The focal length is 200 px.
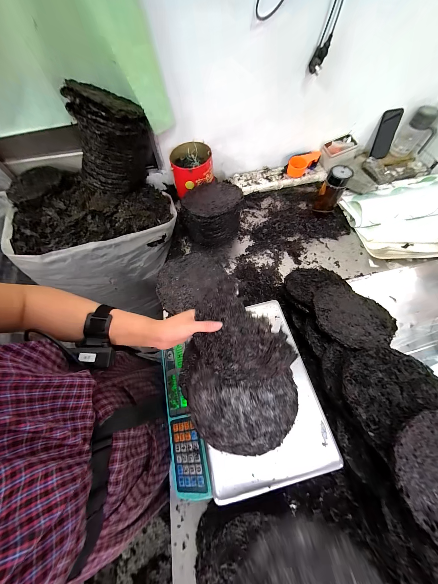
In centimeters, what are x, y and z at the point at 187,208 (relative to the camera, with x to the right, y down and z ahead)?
(-10.4, -27.9, 65.6)

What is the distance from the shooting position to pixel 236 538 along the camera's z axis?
1.170 feet

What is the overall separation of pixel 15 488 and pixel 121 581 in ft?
4.624

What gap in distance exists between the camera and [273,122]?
84.3 centimetres

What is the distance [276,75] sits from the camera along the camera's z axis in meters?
0.709

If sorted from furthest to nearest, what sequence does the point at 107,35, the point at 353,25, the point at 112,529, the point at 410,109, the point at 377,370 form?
the point at 410,109, the point at 353,25, the point at 107,35, the point at 377,370, the point at 112,529

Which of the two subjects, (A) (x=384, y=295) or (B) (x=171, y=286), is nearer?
(B) (x=171, y=286)

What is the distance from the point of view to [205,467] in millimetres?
369

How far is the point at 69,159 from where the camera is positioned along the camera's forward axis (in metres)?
0.784

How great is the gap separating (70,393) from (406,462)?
0.504m

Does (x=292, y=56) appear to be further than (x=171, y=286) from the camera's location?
Yes

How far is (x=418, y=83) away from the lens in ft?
2.421

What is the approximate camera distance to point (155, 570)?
2.998ft

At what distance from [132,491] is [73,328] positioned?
10.71 inches

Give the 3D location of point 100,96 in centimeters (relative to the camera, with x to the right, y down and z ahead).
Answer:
(-32.4, -53.6, 54.1)

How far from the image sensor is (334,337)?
1.626ft

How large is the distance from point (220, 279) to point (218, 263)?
0.209m

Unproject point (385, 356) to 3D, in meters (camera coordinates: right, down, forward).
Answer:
(0.373, 0.145, 0.442)

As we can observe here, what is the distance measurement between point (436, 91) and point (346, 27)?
0.488 meters

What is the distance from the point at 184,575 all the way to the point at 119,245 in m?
0.795

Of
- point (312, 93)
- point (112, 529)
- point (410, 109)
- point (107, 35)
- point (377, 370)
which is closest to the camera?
point (112, 529)

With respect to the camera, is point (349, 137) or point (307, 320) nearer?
point (307, 320)

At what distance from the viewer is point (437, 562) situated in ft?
0.907
